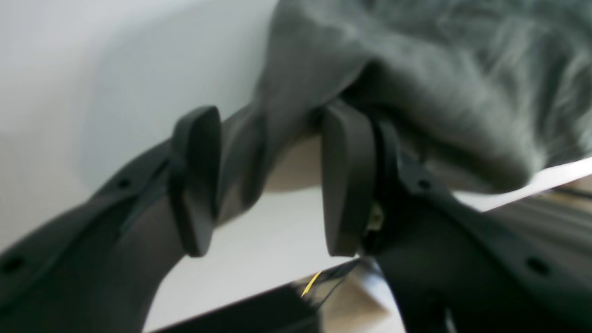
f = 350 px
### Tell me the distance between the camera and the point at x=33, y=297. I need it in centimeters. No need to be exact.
about 5 centimetres

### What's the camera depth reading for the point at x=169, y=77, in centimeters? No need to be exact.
about 15 centimetres

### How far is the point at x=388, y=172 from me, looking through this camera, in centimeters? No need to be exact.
about 9 centimetres

